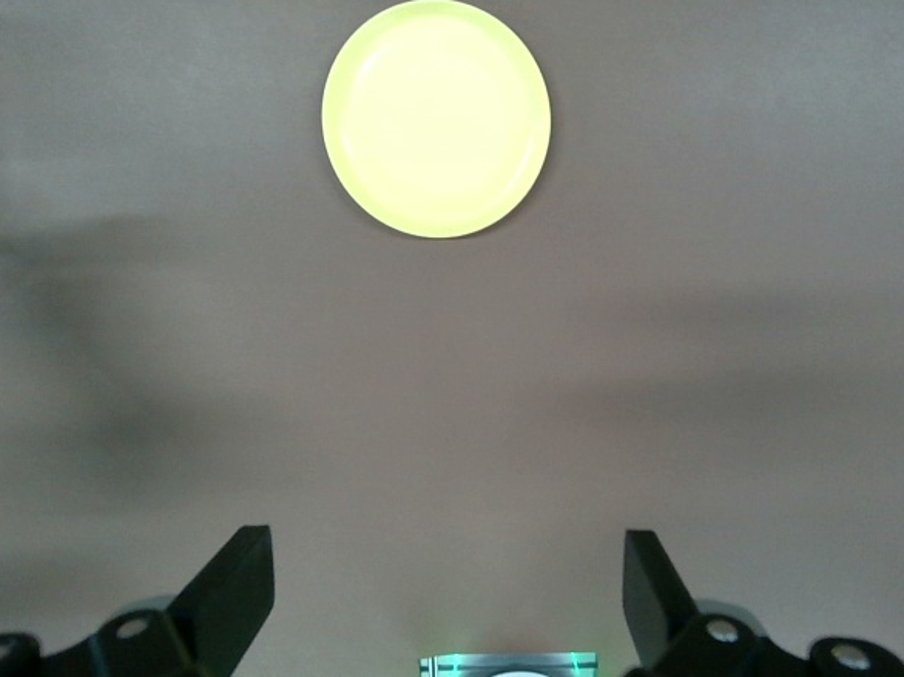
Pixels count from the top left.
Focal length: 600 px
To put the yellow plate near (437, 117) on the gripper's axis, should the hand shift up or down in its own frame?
up
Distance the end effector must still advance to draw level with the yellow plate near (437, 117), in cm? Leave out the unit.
35.5
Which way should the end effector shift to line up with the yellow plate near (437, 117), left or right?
left
